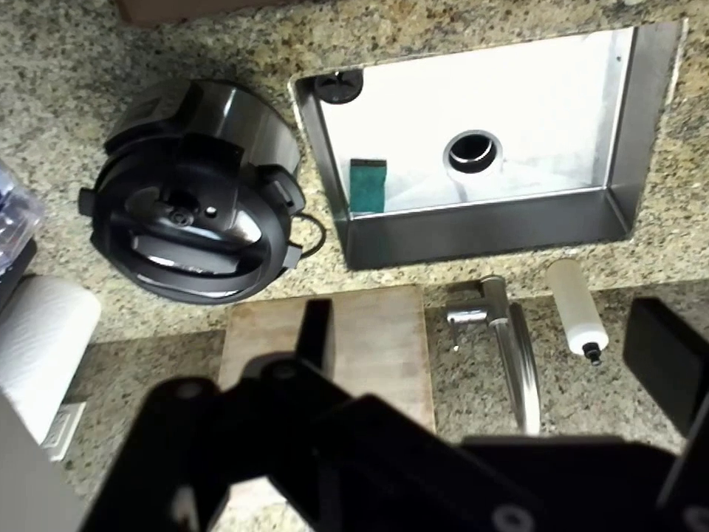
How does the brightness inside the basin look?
Very bright, washed out

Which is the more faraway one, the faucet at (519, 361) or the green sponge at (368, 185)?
green sponge

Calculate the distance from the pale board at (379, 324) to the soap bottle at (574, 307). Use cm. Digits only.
34.3

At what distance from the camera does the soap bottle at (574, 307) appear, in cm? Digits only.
92.5

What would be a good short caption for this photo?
Upside-down view of a kitchen sink area

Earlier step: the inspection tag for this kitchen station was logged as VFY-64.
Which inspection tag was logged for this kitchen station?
VFY-64

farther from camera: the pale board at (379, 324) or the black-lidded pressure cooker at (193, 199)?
pale board

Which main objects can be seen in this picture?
Sink, faucet, pressure cooker, sponge, bottle, board, paper towels

